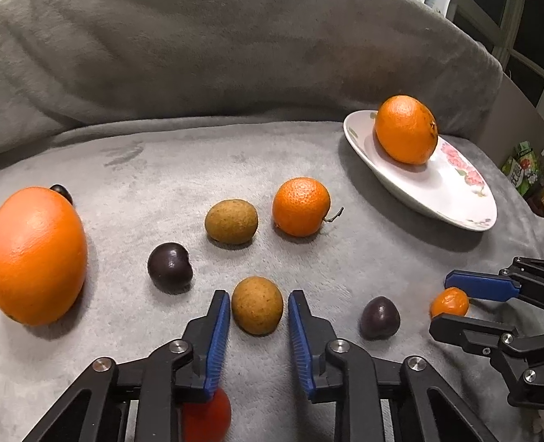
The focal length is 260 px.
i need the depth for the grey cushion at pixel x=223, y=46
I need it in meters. 0.183 meters
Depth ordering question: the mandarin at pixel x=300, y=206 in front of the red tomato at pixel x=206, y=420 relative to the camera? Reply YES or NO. NO
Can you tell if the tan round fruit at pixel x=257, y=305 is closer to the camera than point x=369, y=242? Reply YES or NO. YES
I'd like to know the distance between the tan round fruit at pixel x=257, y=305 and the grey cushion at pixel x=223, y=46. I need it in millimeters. 206 millimeters
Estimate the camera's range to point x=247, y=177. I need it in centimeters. 19.2 centimeters
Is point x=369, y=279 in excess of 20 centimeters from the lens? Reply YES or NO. NO
